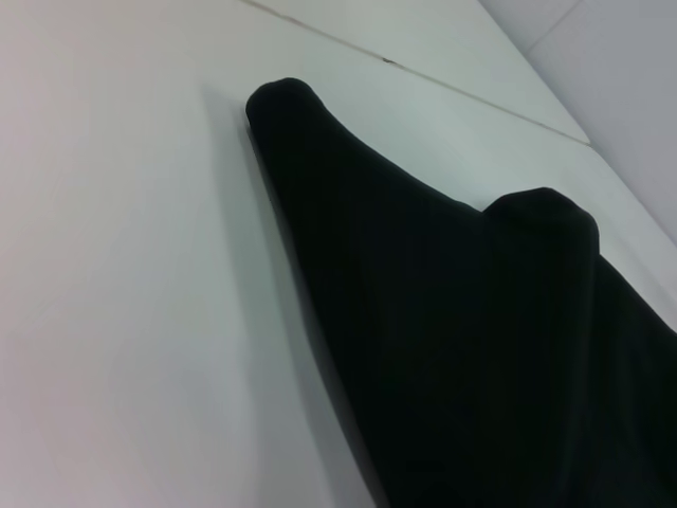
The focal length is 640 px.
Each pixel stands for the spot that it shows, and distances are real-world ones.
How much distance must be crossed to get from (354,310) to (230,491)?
0.326 feet

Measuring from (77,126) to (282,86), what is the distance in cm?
11.6

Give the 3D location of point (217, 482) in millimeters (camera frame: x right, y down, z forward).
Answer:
(-31, 61, 176)

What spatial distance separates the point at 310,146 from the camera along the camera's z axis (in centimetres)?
30.1

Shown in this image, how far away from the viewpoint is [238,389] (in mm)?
201

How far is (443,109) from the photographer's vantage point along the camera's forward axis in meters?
0.534

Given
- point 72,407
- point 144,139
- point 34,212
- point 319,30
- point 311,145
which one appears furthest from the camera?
point 319,30

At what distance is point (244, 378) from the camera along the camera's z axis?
20.5cm

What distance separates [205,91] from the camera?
30.4 cm

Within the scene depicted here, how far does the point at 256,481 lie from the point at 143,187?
0.364 feet

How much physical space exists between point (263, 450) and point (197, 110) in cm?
16.2

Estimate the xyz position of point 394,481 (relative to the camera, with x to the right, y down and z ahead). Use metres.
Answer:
(0.022, 0.078, 0.228)

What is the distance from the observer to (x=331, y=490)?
19.9 cm

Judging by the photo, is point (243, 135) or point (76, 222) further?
point (243, 135)

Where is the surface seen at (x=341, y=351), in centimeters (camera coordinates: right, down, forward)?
(0.4, 3.6, 25.0)

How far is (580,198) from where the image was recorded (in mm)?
648

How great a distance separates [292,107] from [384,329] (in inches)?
4.81

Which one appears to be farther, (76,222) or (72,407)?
(76,222)

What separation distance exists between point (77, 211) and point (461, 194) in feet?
0.947

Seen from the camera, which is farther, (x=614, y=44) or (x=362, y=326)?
(x=614, y=44)

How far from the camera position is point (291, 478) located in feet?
0.632

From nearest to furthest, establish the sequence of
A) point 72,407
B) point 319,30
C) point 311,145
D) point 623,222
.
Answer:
point 72,407 → point 311,145 → point 319,30 → point 623,222

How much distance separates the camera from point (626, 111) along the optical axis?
34.28 inches
